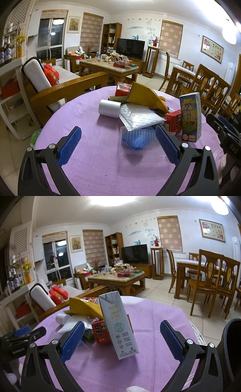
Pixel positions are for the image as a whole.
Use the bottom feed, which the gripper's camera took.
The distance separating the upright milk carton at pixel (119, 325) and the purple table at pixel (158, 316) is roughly 15.8 centimetres.
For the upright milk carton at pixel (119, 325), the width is 3.5 centimetres.
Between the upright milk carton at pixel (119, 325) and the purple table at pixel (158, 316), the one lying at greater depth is the purple table.
